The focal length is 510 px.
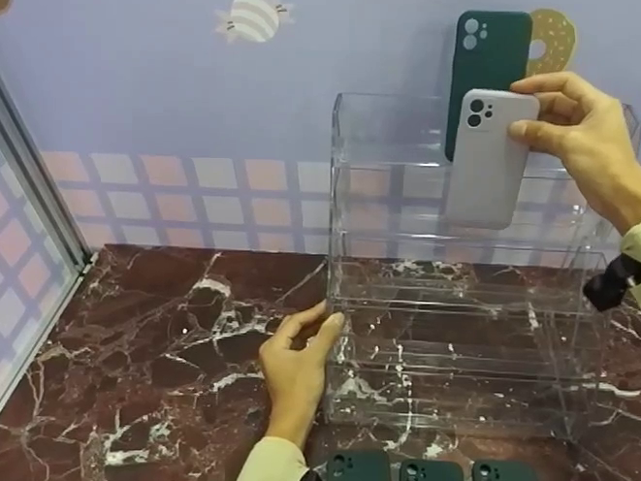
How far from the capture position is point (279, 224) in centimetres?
83.8

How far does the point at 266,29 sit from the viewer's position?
645 millimetres

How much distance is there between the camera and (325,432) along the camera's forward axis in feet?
2.03

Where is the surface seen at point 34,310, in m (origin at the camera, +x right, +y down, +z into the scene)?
(-0.453, 0.113, 0.836)

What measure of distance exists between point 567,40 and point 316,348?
461 mm

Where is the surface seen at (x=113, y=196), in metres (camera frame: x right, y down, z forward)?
(-0.330, -0.068, 0.850)

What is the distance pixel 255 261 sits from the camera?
85.9 cm

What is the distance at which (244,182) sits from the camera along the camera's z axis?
2.599 feet

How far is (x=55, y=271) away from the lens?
2.900 feet

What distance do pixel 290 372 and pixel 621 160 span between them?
36.9 centimetres

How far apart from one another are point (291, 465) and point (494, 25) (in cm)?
47.3

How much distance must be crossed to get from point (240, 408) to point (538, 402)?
38.9 centimetres

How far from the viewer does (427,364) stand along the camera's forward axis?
69.0 centimetres

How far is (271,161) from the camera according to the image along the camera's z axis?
0.77 meters

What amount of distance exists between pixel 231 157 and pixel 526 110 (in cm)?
43.1

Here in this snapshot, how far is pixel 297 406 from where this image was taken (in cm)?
51.0

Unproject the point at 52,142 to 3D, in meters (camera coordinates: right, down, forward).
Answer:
(-0.393, -0.142, 0.795)

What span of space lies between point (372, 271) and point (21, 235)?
53.9cm
